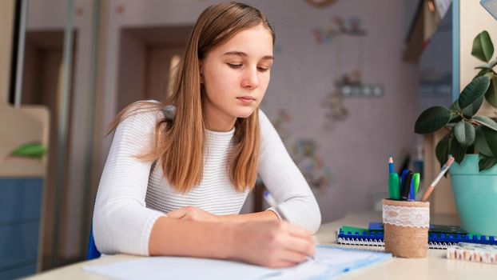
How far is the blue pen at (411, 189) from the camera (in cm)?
70.4
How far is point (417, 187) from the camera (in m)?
0.704
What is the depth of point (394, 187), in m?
0.712
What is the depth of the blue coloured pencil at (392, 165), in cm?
71.9
